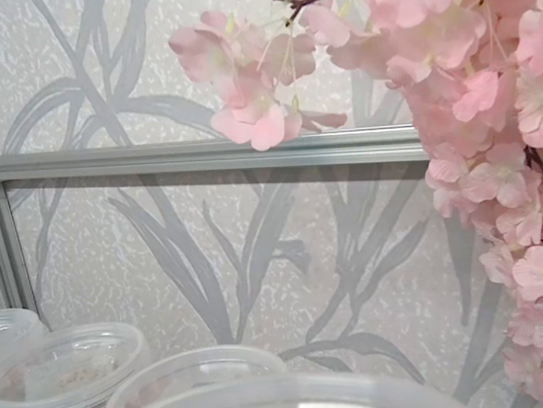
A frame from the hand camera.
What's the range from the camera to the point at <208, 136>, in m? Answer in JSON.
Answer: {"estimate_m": 0.614}
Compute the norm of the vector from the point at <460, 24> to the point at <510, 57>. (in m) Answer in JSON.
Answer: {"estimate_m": 0.040}
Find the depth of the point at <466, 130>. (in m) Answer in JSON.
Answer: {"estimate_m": 0.318}
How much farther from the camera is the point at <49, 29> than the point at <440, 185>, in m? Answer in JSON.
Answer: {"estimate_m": 0.352}
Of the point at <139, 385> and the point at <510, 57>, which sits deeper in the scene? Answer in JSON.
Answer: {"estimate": "point at <510, 57>"}
